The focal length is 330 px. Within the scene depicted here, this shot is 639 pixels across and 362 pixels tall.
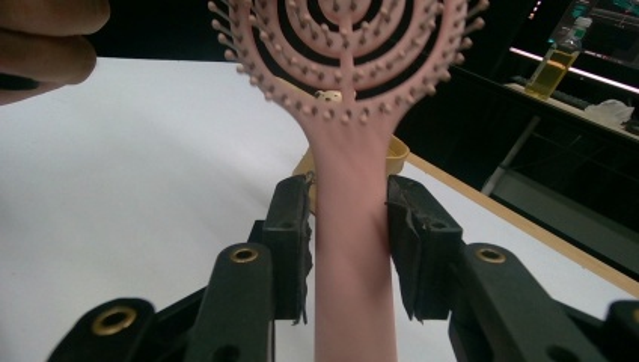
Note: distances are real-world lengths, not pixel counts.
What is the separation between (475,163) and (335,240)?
1.69 meters

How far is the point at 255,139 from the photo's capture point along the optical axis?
0.37 m

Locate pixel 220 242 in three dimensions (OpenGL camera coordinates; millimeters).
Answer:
(-68, -42, -226)

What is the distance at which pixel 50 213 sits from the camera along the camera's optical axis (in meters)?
0.20

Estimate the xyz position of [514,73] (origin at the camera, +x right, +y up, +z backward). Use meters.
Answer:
(0.829, 0.456, -1.377)

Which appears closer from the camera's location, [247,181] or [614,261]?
[247,181]

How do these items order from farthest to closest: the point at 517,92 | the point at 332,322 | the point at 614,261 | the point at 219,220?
the point at 614,261 → the point at 517,92 → the point at 219,220 → the point at 332,322

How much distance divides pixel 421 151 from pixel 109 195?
1665mm

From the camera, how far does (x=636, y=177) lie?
51.17 inches

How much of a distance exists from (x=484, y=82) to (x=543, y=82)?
224mm

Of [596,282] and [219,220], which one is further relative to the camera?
[596,282]

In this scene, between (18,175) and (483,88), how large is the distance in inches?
44.30

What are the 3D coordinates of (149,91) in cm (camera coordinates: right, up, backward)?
(-20.4, 10.8, -39.4)

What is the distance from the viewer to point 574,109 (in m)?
1.06

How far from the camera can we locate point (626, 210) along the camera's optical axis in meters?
1.34

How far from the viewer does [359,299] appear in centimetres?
8.4

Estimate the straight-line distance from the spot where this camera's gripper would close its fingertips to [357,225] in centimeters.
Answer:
2.5

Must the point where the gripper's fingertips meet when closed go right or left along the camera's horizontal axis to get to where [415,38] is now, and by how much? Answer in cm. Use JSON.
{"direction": "right", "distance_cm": 1.8}

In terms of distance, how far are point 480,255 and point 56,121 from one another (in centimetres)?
35.0

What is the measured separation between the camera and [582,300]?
29.9 centimetres

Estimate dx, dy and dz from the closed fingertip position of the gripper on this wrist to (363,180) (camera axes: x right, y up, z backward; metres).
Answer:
(0.004, 0.007, 0.022)

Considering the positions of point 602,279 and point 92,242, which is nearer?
point 92,242

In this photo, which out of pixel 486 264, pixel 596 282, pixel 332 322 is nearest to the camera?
pixel 486 264

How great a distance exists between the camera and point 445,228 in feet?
0.23

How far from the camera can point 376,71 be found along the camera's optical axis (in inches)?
3.68

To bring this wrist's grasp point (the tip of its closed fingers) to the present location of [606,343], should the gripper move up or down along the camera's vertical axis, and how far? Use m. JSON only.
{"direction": "down", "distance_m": 0.022}

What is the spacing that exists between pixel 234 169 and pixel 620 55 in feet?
5.12
